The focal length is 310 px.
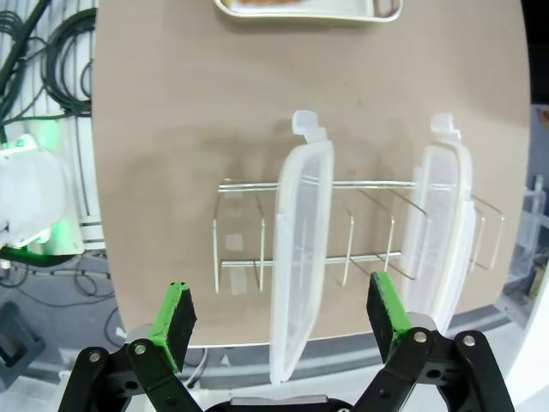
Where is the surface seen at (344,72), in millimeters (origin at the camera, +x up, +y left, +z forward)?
(151, -75, 310)

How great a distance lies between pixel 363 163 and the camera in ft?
1.117

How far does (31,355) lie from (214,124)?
5.860ft

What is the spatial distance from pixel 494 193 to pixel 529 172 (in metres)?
1.578

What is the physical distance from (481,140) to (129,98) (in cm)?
43.7

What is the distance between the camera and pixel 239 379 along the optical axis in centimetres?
145.3

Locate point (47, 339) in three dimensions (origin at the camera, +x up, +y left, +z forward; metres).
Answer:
(-0.699, 1.249, 1.289)

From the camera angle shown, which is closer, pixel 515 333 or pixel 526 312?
pixel 526 312

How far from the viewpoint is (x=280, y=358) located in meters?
0.195

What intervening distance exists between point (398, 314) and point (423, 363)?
0.027 m

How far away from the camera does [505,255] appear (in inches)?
16.14

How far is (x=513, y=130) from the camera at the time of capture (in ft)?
1.155

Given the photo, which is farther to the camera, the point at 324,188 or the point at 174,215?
the point at 174,215

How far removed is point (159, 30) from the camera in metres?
0.275

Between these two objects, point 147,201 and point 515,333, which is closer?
point 147,201

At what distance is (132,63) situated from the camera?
11.06 inches

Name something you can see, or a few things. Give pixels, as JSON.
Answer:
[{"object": "clear lid", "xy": [300, 257]}, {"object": "wire rack", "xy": [343, 236]}]

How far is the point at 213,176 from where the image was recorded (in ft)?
1.066
